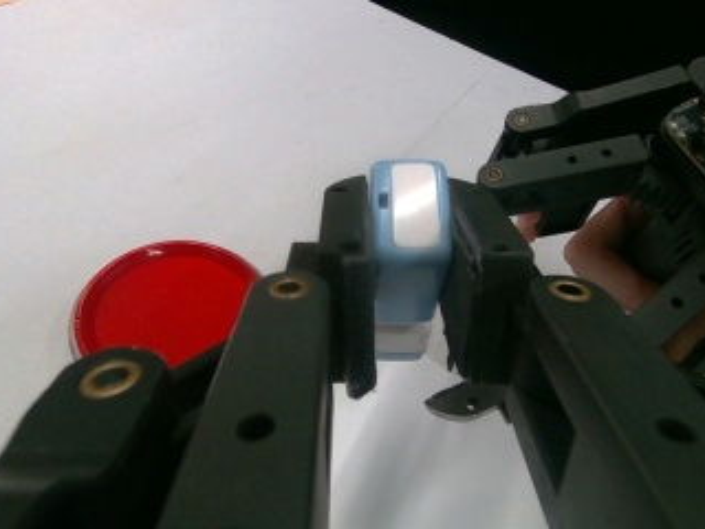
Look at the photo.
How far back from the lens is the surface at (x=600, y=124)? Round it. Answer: 6 inches.
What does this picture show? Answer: A dark gripper holds a light blue and white object above a white surface, with a round red item to its left.
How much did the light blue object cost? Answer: Can't tell from the photo.
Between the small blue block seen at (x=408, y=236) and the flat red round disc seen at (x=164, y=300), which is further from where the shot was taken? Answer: The flat red round disc.
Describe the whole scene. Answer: Two dark gripper jaws hold a light blue object with a white panel over a white surface. A round, flat red item lies to the left, and on the right there is another dark mechanical arm with part of a person's hand behind it. The top right corner of the view is black.
